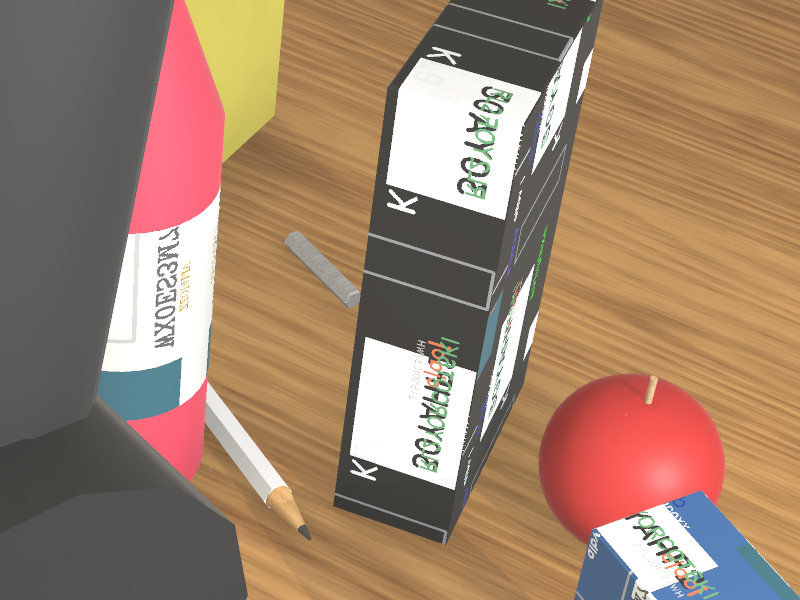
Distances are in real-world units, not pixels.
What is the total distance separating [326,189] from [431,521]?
0.199 m

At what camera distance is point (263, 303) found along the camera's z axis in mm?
716

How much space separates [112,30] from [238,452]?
0.351 meters

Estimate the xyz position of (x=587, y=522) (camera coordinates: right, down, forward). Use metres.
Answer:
(0.061, 0.072, 0.608)

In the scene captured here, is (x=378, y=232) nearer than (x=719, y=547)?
No

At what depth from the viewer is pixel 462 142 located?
53.2cm

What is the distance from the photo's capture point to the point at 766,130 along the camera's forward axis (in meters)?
0.852

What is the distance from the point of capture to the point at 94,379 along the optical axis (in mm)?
355

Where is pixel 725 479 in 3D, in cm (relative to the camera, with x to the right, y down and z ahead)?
(11.6, 6.4, 66.9)

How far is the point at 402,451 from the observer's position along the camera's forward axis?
24.00 inches

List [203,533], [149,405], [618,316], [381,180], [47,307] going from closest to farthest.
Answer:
[47,307] < [203,533] < [381,180] < [149,405] < [618,316]

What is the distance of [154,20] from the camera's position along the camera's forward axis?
0.313 m

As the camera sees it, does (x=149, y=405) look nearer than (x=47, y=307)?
No

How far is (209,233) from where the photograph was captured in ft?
1.888

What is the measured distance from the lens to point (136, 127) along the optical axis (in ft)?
1.064

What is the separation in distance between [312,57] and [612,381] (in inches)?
11.59

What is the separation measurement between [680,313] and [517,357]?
0.110m
